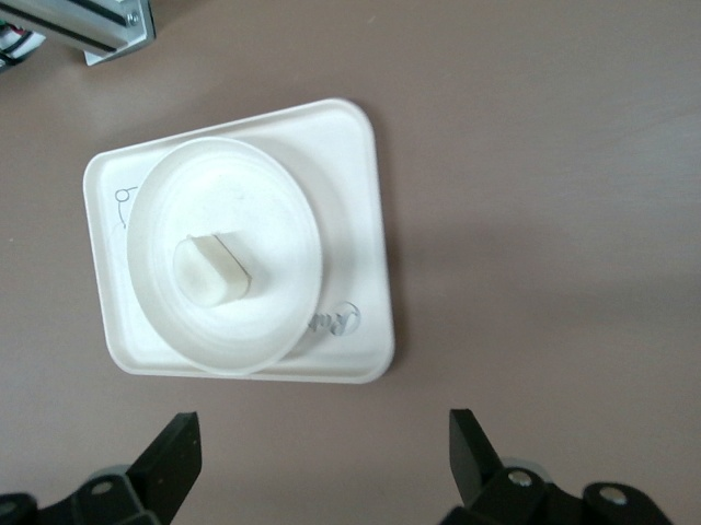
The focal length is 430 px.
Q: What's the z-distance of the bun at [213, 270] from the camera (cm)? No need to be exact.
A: ~34 cm.
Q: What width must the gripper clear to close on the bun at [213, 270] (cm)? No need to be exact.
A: ~5 cm.
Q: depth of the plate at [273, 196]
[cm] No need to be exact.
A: ~35 cm.
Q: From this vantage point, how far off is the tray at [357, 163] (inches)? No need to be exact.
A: ~13 in.
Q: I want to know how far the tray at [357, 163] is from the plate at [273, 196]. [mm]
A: ~78 mm.
